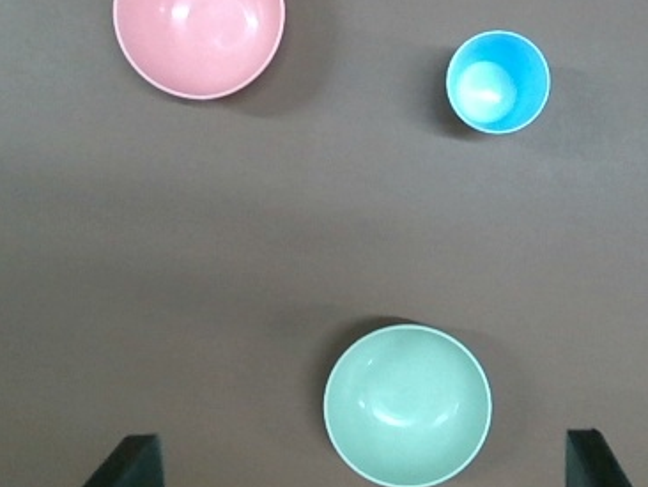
Input: Distance of the spot at <199, 206> from the lens?
Output: 61.1 centimeters.
Input: Can you see the dull sage green bowl? Yes or no?
Output: Yes.
